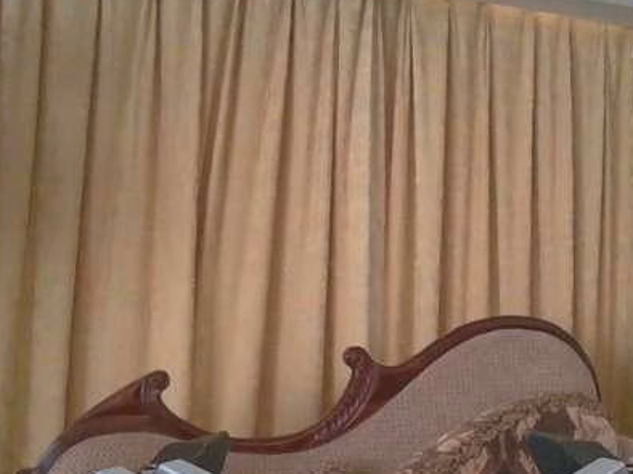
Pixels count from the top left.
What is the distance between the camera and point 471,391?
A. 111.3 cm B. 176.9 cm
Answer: B
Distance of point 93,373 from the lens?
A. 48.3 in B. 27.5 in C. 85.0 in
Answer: C
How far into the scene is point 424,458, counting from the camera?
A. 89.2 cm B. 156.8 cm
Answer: B
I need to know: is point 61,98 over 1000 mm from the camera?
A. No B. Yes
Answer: B
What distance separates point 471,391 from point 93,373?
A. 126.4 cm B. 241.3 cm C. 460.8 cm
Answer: A
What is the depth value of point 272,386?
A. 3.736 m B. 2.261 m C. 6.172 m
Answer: B
